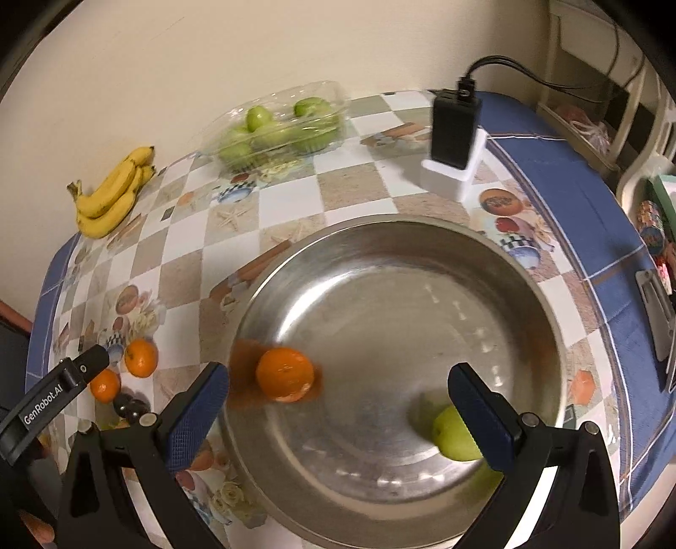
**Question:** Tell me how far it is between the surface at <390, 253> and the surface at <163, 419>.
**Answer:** 180 mm

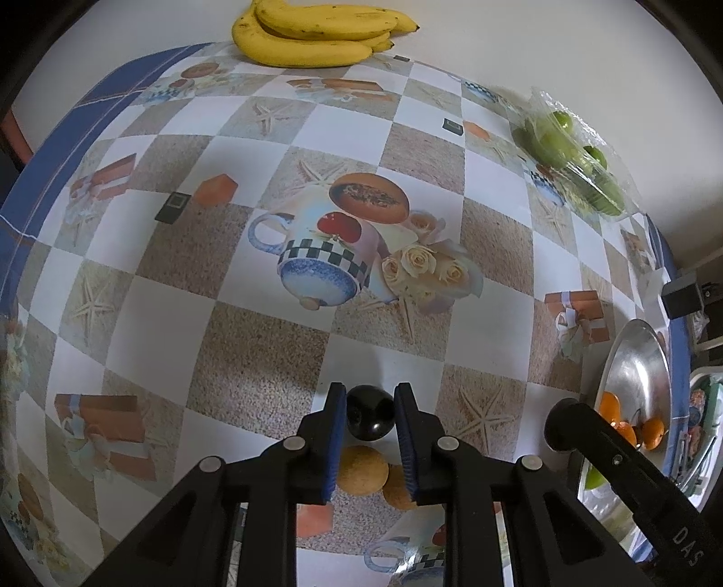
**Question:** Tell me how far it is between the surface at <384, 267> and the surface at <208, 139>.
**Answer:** 175 mm

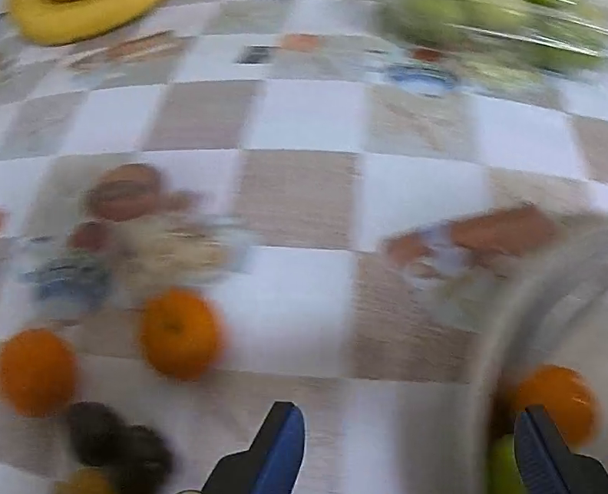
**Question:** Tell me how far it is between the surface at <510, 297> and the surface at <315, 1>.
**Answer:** 300 mm

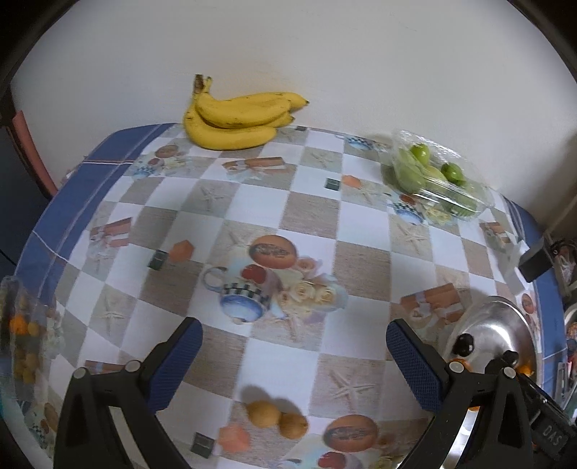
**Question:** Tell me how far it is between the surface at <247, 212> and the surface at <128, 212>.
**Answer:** 187 mm

